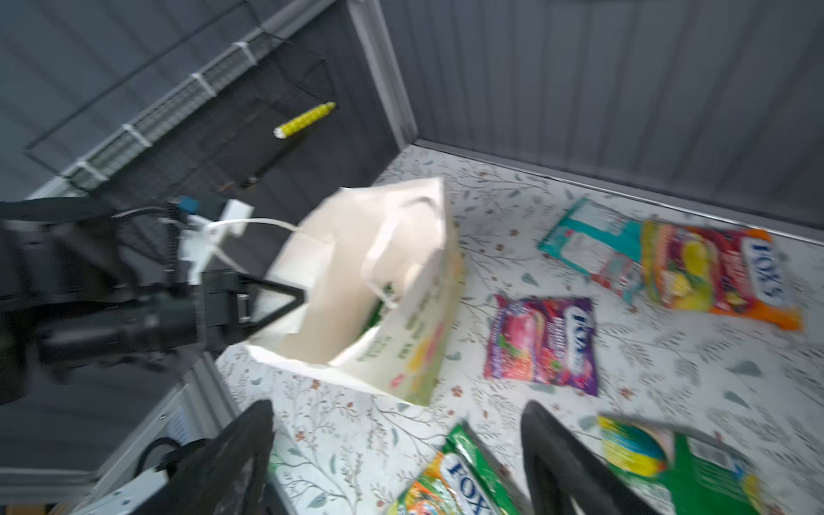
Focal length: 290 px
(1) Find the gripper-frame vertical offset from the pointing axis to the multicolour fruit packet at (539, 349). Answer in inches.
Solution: Down by 8.2 inches.
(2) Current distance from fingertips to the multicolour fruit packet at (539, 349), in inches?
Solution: 14.8 inches.
